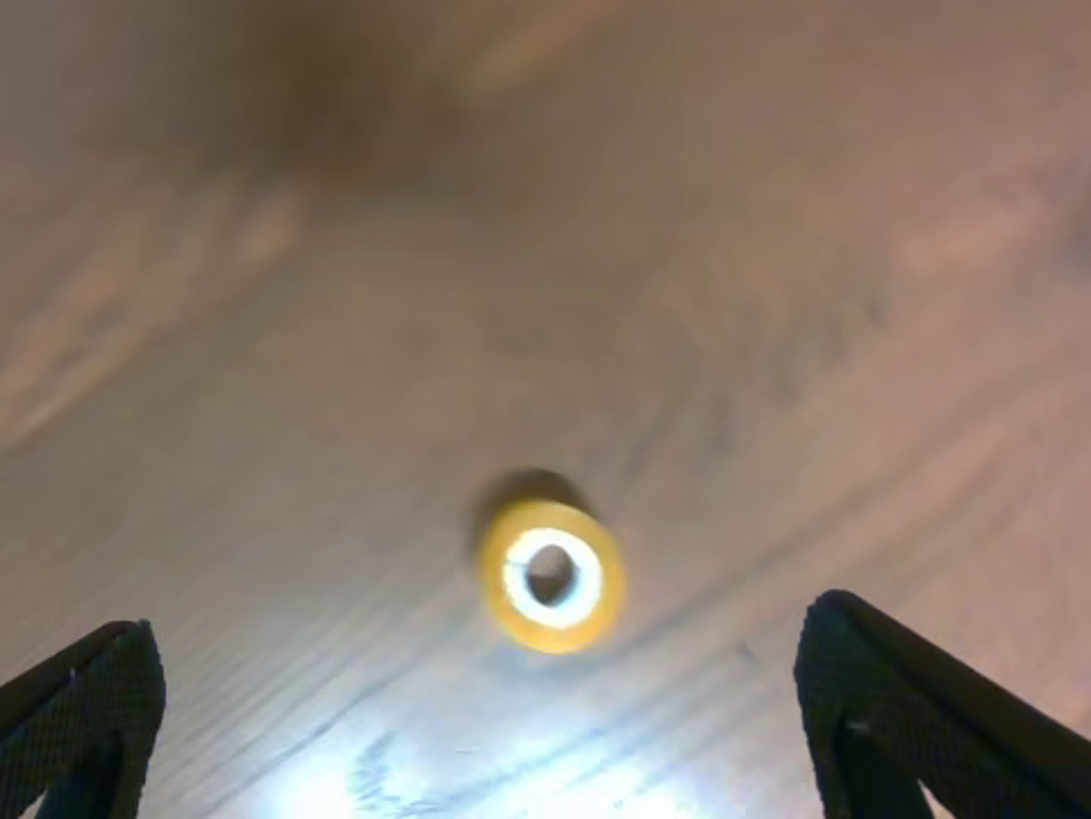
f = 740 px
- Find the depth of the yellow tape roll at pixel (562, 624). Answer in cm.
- 28.1 cm.
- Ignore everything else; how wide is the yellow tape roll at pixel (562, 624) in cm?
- 5.5 cm.
